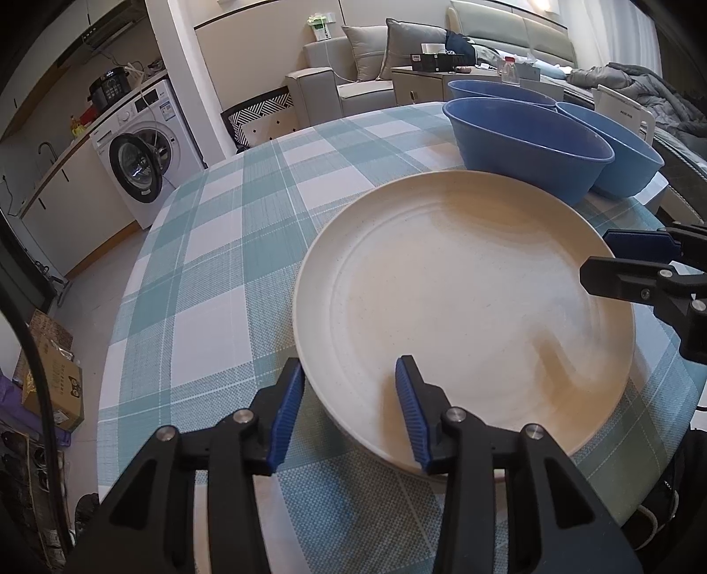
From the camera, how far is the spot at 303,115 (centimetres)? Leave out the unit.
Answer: 127
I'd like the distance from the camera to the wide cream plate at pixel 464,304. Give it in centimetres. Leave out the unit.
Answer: 15
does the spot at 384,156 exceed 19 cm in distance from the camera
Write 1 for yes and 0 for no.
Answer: 1
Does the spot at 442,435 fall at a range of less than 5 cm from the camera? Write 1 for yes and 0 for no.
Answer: 0
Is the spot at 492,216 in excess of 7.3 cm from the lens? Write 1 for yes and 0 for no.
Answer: 1
